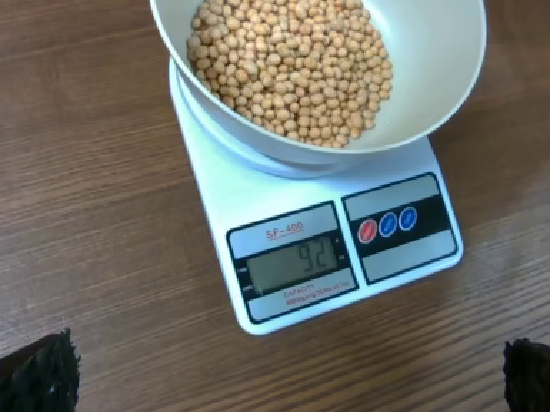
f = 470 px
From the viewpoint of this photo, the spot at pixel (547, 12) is 374 mm away.
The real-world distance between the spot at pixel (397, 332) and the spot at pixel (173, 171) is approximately 171 mm.
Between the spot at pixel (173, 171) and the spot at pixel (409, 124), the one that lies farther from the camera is the spot at pixel (173, 171).
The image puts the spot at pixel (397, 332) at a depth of 287 mm.
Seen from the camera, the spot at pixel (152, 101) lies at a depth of 296 mm.
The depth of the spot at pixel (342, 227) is 277 mm.
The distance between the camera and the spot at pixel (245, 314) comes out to 259 mm.
